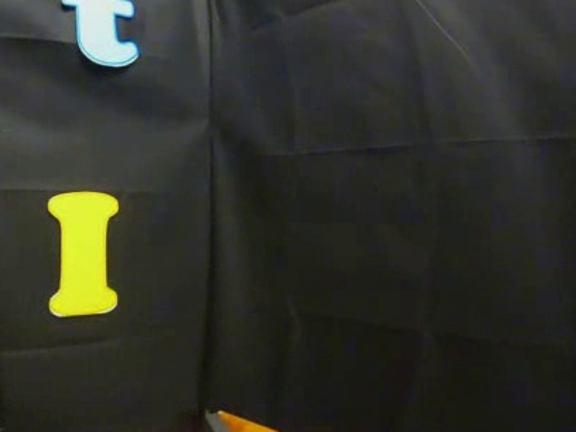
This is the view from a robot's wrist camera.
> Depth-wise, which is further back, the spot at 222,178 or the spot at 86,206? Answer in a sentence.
Of the spot at 222,178 and the spot at 86,206, the more distant from the viewpoint is the spot at 222,178.
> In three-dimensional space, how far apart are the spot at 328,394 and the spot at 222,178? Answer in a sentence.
Taking depth into account, the spot at 328,394 and the spot at 222,178 are 62.1 centimetres apart.
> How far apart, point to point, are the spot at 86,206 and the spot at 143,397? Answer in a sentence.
From the spot at 86,206 to the spot at 143,397 it is 55.7 centimetres.
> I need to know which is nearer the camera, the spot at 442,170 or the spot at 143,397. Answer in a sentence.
Between the spot at 143,397 and the spot at 442,170, the nearer to the camera turns out to be the spot at 442,170.
